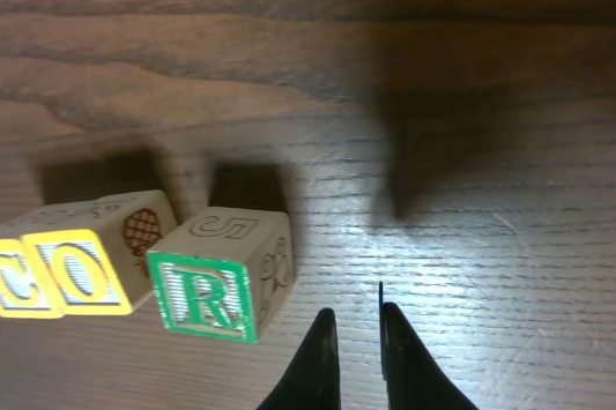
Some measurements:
Tell me how wide the block near (x=220, y=261) is. Reply in plain English.
The real width of the block near (x=220, y=261) is roughly 0.045 m.
Need depth of the block near (x=220, y=261) from the camera. Reply in plain English.
The depth of the block near (x=220, y=261) is 0.096 m.
